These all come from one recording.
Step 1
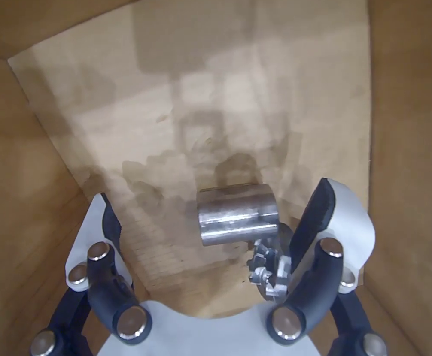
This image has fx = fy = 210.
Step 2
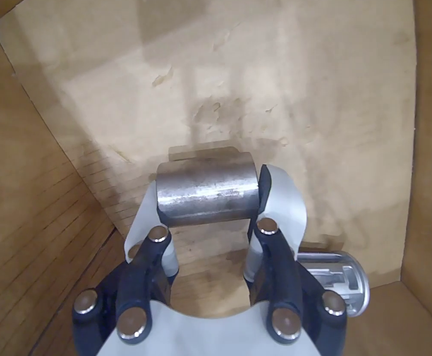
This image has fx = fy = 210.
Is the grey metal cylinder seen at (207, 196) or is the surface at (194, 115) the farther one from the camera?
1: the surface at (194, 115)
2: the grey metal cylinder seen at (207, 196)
1
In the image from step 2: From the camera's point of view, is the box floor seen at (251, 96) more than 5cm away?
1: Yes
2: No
1
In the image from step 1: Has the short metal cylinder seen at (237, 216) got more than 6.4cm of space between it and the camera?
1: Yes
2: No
1
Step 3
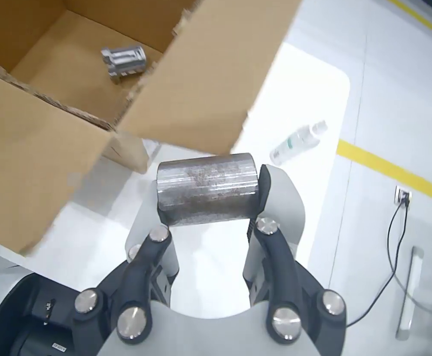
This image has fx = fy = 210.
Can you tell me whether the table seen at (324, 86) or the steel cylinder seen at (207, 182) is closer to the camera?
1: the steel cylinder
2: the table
1
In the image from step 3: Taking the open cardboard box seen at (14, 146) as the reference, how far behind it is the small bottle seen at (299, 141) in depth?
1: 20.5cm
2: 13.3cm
2
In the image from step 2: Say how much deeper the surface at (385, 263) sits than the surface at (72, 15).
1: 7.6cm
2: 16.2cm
1
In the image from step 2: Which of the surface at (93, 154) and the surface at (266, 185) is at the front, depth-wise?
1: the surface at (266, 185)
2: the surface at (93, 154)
1
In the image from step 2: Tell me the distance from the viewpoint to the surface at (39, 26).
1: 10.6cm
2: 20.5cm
1
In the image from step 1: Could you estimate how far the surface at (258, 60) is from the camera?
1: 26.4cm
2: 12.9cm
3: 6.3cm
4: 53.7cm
2
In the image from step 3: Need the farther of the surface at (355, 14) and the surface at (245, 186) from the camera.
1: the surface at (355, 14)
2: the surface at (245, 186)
1
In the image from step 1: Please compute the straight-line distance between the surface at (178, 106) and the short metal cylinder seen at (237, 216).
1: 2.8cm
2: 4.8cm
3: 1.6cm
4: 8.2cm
4
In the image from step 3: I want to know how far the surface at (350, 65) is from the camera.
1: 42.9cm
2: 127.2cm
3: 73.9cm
2
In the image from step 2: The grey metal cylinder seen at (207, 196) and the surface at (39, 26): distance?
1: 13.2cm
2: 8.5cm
1
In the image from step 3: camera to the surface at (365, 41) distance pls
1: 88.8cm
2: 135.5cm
2
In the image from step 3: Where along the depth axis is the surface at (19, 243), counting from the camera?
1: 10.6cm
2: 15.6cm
2
